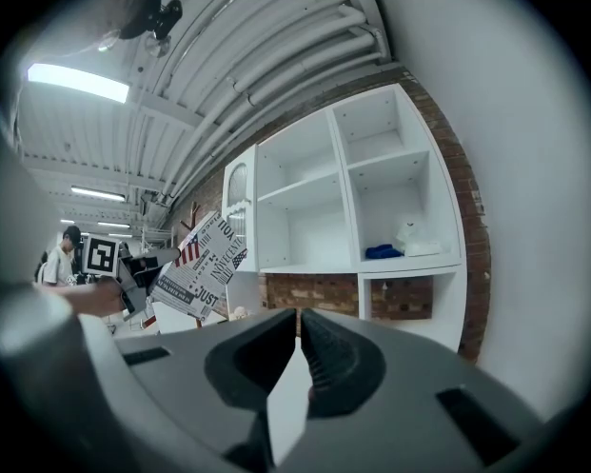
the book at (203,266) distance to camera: 31 cm
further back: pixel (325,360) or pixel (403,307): Pixel (403,307)
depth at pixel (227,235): 37 cm
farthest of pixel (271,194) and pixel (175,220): Pixel (175,220)
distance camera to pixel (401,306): 53 cm
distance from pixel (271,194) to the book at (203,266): 39 cm
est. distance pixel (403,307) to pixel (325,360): 70 cm
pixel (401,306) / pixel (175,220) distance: 396 cm
